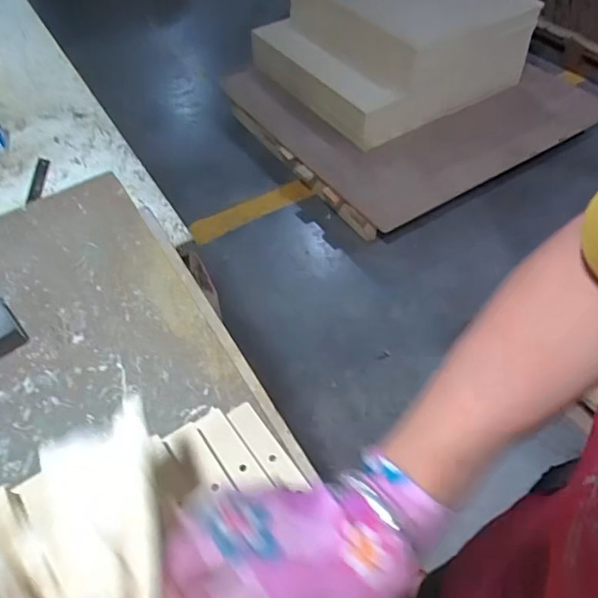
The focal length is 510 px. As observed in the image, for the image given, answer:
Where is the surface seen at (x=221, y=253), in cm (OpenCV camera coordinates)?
(-28.1, -16.4, 184.7)

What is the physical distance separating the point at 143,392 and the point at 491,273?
1.744 m

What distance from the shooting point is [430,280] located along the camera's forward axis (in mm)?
1845

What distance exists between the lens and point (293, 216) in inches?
80.51

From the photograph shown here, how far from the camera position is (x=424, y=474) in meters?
0.286

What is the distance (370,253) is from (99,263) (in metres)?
1.386

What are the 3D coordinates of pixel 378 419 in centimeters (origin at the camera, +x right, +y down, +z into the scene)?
(22.7, 34.3, 144.4)

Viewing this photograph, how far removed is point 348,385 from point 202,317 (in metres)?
1.084

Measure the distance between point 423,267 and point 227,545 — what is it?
67.24 inches

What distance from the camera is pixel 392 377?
1.518 metres

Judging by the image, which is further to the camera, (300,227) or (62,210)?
(300,227)

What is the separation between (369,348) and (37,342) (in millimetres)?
1396

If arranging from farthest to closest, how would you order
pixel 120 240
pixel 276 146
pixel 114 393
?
1. pixel 276 146
2. pixel 120 240
3. pixel 114 393

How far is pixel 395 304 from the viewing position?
5.984 feet

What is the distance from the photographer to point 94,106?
2.537 feet

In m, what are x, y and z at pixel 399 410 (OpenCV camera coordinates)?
(0.284, 0.317, 1.448)

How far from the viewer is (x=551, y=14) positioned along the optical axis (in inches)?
93.99

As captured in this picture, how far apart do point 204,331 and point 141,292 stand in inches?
3.37

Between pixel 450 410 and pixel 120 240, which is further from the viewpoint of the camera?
pixel 120 240

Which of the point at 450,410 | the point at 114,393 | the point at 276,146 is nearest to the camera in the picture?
the point at 450,410

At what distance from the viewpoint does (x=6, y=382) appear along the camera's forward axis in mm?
454

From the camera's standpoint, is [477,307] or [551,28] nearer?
[477,307]

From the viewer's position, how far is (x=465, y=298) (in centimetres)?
184.0
